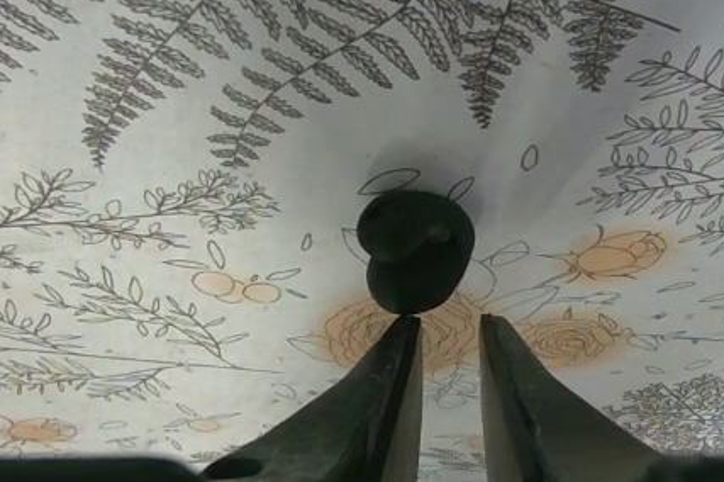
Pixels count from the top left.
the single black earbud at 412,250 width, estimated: 0.021 m
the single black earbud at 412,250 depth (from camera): 0.140 m
